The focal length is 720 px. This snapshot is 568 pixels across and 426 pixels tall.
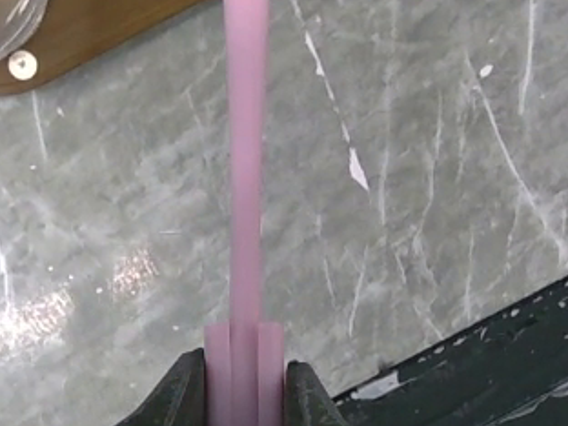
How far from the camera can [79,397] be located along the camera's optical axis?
0.37 m

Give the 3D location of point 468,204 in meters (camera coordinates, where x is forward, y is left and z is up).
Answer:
(0.402, -0.104, 0.004)

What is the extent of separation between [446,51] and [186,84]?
0.451 feet

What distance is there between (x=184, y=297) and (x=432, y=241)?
0.14 metres

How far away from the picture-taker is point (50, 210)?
348 millimetres

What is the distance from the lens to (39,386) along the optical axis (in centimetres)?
36.2

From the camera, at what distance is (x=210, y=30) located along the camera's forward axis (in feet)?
1.16

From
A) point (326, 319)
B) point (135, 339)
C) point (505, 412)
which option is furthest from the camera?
point (505, 412)

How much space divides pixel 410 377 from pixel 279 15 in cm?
21.4

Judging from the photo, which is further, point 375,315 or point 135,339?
point 375,315

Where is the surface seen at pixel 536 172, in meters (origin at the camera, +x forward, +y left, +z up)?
(0.409, -0.143, 0.023)

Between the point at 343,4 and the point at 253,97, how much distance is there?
0.734 ft

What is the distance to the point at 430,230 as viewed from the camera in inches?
15.73

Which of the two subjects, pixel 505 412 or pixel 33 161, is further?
pixel 505 412

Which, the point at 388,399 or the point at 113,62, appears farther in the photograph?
the point at 388,399

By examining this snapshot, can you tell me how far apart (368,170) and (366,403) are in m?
0.14

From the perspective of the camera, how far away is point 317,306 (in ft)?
1.28

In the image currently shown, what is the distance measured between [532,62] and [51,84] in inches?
9.87

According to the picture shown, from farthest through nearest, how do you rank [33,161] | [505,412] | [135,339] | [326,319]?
[505,412]
[326,319]
[135,339]
[33,161]

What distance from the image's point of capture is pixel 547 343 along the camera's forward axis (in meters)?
0.43

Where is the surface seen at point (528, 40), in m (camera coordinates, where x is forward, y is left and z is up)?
(0.393, -0.132, 0.092)

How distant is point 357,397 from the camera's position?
0.41m

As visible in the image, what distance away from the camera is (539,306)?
42.4 centimetres
